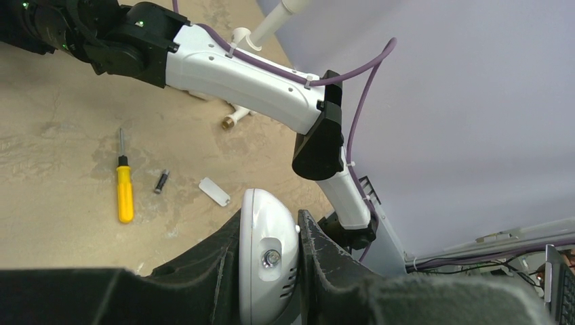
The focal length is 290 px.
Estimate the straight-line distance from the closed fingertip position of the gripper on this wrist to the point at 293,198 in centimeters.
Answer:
52.1

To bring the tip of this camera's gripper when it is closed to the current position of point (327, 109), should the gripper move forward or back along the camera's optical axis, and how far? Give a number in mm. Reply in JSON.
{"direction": "forward", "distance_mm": 189}

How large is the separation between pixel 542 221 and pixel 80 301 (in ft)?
3.075

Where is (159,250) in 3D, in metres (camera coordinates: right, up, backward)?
(-0.196, -0.126, -0.426)

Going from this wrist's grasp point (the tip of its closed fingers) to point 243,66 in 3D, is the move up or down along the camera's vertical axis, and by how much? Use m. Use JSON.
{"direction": "up", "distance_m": 0.134}

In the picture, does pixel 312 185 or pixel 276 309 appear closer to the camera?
pixel 276 309

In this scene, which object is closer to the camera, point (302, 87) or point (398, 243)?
point (302, 87)

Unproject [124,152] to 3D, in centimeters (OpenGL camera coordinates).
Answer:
(-25.8, 2.0, -44.4)

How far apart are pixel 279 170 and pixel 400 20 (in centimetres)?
49.0

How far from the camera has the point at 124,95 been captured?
48.1 cm

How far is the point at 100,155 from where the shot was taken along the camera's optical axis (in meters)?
0.421

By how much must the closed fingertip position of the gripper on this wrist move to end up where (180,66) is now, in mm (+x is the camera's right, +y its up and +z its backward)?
(-111, 130, -160)

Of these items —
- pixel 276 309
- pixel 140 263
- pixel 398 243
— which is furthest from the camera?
pixel 398 243

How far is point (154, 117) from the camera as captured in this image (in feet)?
1.657

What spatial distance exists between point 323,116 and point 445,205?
2.106 ft

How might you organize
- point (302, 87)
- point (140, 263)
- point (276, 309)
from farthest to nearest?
point (140, 263) → point (302, 87) → point (276, 309)

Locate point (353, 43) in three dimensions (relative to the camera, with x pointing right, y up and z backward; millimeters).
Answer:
(173, 342, -817)

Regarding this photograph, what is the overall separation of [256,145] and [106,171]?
30.2cm

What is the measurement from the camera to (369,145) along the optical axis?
2.886ft

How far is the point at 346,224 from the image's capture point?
547mm

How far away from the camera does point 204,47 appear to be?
0.315 meters

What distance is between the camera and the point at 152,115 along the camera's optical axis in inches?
19.78

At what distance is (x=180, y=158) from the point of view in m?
0.508

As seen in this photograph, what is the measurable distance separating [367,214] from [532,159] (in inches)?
17.91

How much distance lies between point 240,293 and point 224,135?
1.739 feet

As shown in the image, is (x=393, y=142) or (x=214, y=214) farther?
(x=393, y=142)

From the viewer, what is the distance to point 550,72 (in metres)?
0.611
